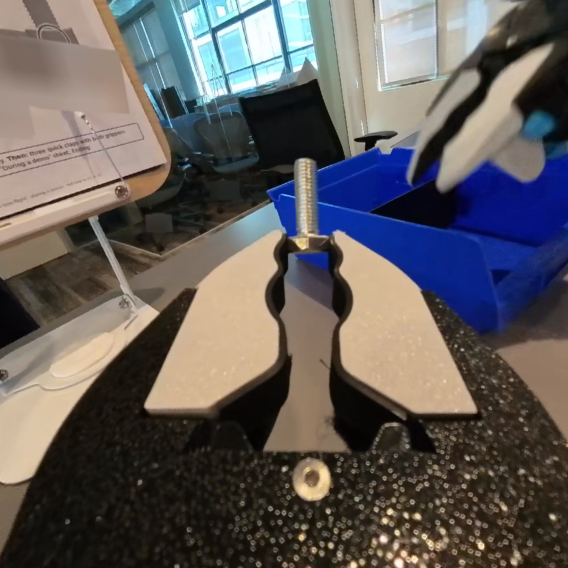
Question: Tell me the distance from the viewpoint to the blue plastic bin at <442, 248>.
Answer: 8.6 in.

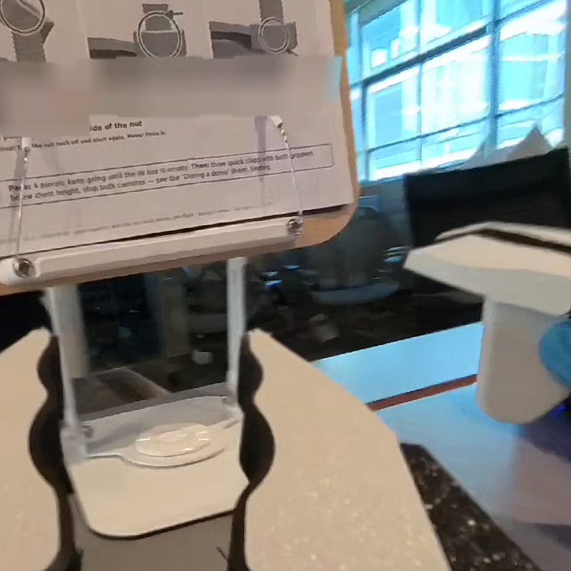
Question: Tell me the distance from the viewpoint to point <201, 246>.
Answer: 14.9 in.

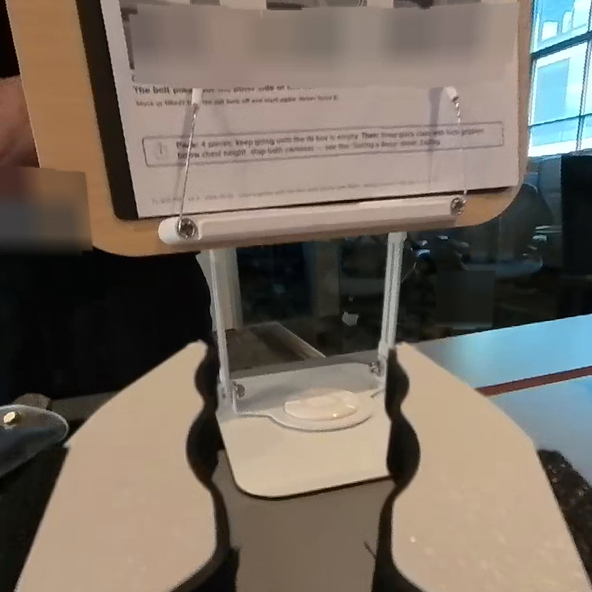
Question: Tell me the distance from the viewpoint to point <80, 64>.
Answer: 13.0 in.

